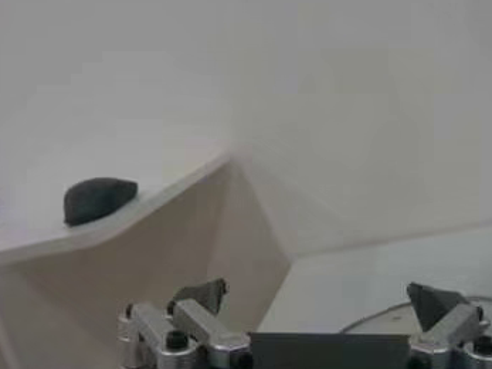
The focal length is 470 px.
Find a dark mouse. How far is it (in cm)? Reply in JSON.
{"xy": [97, 195], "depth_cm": 54.2}
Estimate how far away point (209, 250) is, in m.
0.849
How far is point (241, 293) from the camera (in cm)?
85.8
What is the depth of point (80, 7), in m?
0.774
